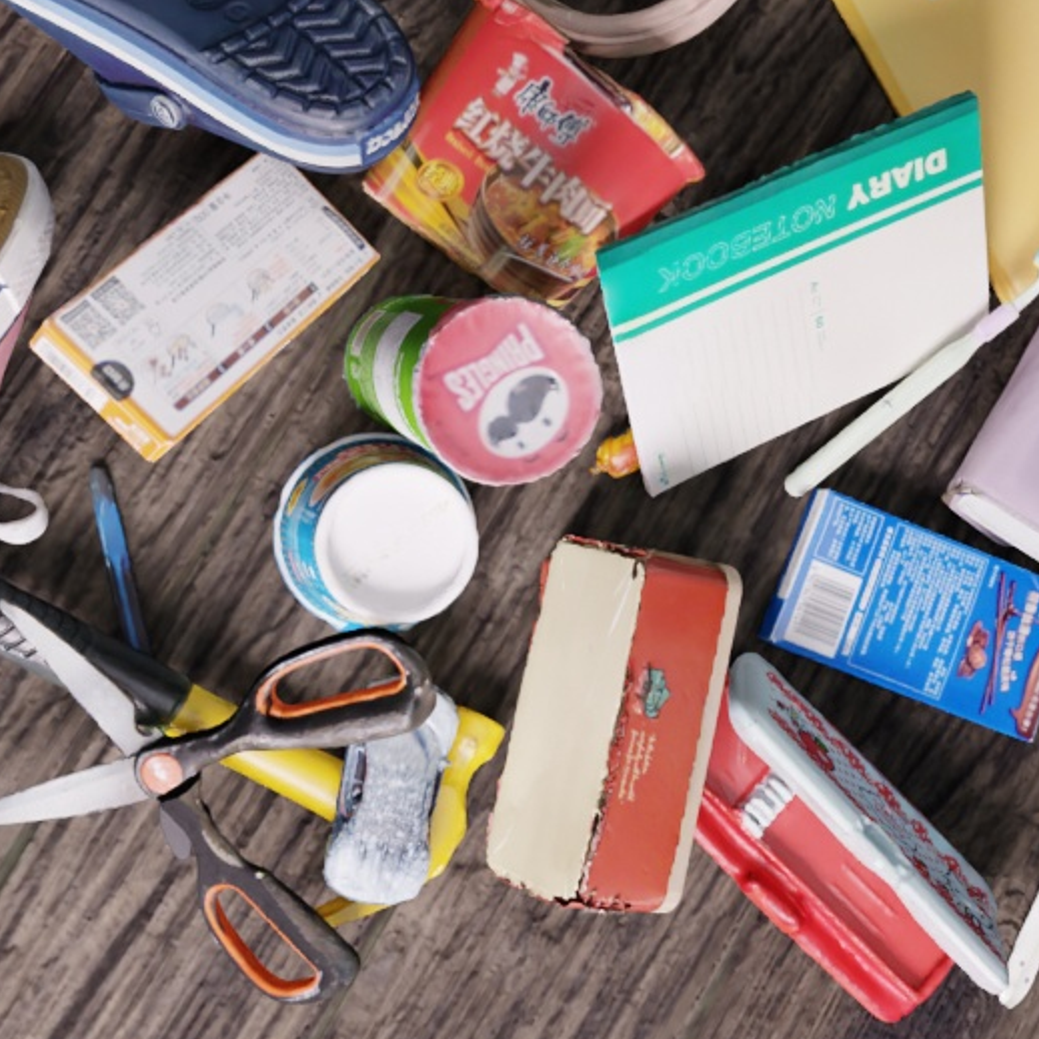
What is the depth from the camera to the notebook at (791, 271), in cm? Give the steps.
Edges: (617, 378), (985, 209)
Real span across the line of sight ≈ 19.9 cm
Span in pixels = √((985 − 617)² + (378 − 209)²) = 405 px
Focal length ≈ 1840 px
Distance = focal length × real span / span in pixels = 1840 × 19.9 / 405 = 90.4 cm
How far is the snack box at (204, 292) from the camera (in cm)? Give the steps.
Edges: (86, 403), (321, 193)
Real span across the line of sight ≈ 14.3 cm
Span in pixels = √((321 − 86)² + (403 − 193)²) = 315 px
Distance = focal length × real span / span in pixels = 1840 × 14.3 / 315 = 83.5 cm
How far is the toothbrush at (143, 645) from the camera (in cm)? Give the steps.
Edges: (95, 464), (182, 860)
Real span across the line of sight ≈ 19.1 cm
Span in pixels = √((182 − 95)² + (860 − 464)²) = 405 px
Distance = focal length × real span / span in pixels = 1840 × 19.1 / 405 = 86.8 cm
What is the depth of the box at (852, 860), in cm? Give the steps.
Edges: (720, 703), (1004, 987)
Real span across the line of sight ≈ 19.9 cm
Span in pixels = √((1004 − 720)² + (987 − 703)²) = 402 px
Distance = focal length × real span / span in pixels = 1840 × 19.9 / 402 = 91.1 cm
